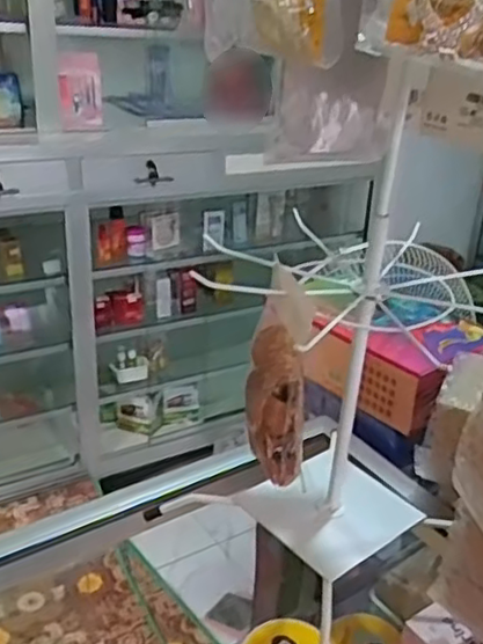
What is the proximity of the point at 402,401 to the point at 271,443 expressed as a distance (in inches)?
8.79

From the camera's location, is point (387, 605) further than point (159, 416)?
No

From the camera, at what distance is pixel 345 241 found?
2262mm

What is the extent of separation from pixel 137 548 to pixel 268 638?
133.0 centimetres

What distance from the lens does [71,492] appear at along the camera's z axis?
1.962 meters

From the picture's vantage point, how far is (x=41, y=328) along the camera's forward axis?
6.354ft

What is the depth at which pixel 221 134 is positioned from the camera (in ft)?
6.146

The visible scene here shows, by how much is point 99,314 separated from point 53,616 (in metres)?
0.751

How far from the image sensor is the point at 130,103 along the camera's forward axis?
2128 mm

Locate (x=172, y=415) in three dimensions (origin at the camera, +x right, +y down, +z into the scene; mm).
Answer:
(-195, 270, 2132)

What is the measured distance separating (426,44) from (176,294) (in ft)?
5.716

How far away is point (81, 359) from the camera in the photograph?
1.899m

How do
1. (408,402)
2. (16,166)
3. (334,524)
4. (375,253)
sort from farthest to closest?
(16,166) > (408,402) > (334,524) > (375,253)

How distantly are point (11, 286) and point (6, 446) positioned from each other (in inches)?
17.09

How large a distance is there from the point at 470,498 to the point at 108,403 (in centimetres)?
175.0

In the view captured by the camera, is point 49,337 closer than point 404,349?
No

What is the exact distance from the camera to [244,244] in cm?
208.7

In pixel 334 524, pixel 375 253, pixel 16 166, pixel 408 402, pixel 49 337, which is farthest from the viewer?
pixel 49 337

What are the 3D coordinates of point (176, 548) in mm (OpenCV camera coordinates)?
(-161, 574, 1860)

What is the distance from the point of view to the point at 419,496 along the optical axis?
610 mm

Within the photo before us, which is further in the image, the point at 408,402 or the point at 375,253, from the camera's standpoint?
the point at 408,402

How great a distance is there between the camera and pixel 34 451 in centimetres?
201.5

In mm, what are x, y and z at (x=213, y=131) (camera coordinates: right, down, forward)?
(-64, -470, 1869)
